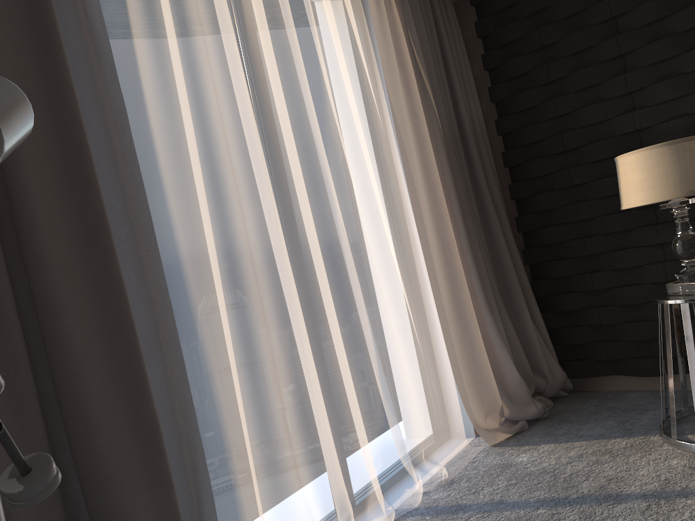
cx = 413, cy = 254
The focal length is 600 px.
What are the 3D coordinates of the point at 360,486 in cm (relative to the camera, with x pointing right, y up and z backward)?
(-19, -85, -218)

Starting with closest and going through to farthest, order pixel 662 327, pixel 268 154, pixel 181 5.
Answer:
pixel 181 5
pixel 268 154
pixel 662 327

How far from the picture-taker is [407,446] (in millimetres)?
2533

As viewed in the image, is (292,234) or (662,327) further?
(662,327)

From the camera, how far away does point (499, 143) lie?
3686 millimetres

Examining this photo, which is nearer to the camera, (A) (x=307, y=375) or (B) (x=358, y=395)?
(A) (x=307, y=375)

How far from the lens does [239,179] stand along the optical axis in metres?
1.96

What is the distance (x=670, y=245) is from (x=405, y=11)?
1.83m

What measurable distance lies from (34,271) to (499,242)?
247cm

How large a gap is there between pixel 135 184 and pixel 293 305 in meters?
0.65

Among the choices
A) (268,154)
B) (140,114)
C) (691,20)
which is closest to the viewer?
(140,114)

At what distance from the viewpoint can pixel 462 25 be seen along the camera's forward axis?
147 inches

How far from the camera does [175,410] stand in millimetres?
1485

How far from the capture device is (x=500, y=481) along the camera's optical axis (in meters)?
2.50

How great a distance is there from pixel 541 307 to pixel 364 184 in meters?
1.56

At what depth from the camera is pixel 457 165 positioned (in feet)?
10.5

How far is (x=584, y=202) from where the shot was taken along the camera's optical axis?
331 cm

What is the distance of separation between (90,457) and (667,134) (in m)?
2.80

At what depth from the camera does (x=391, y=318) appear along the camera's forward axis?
2.59m

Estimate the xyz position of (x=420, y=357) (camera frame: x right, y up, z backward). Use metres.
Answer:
(0.03, -0.47, -2.69)

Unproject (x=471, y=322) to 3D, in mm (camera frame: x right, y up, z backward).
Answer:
(289, -338, -2967)

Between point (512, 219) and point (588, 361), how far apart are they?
3.14 ft

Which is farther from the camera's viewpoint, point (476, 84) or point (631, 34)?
point (476, 84)
